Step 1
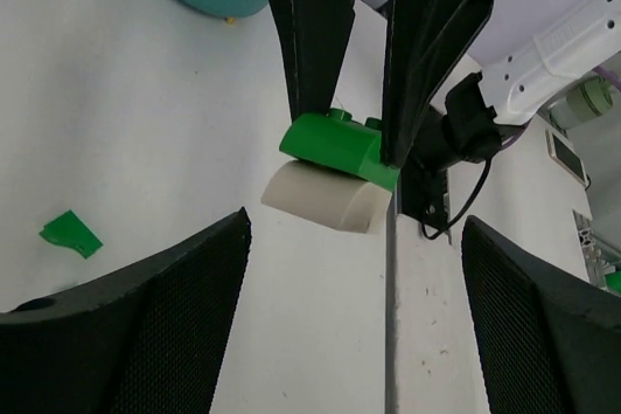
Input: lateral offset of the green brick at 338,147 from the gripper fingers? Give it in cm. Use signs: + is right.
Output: -0.5
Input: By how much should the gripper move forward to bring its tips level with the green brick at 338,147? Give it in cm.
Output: 2.2
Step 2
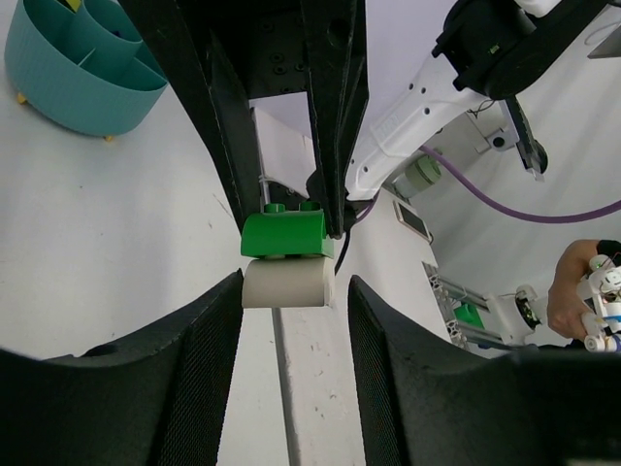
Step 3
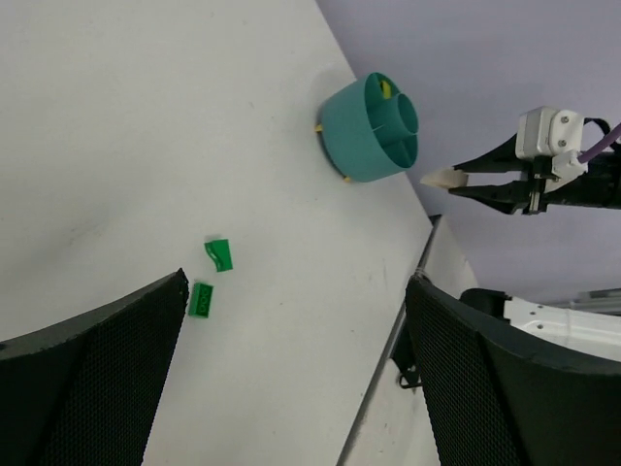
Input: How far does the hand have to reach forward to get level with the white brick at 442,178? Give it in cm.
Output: 26.4
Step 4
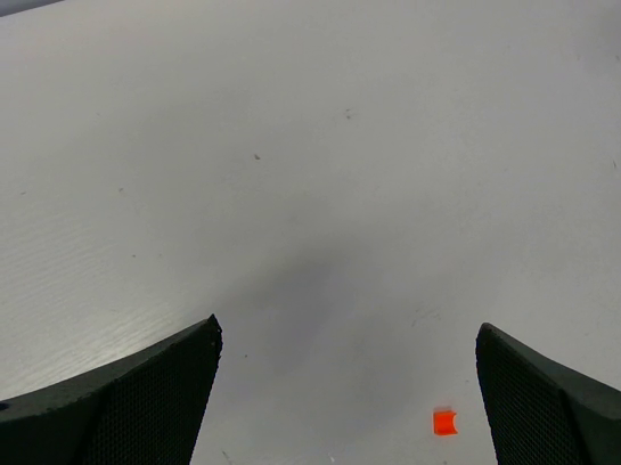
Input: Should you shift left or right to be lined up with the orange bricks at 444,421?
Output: right
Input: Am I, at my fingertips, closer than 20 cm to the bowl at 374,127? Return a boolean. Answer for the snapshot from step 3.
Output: false
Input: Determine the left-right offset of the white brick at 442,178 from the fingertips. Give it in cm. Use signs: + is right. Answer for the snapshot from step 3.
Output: 16.2
